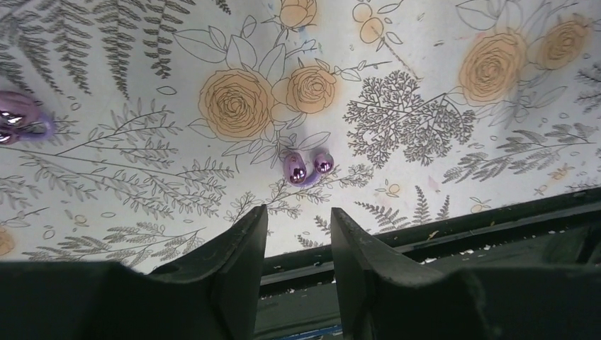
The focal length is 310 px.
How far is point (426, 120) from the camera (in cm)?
18.5
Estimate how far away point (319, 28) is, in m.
0.151
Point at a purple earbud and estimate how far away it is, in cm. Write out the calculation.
Location: (299, 178)
Edge pixels: (284, 169), (331, 169)
Span in the image = 331 - 284 = 47 px
Real span ≈ 2.8 cm
Distance from the camera = focal length · real span / span in the image = 310 · 2.8 / 47 = 18.5 cm
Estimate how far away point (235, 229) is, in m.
0.107
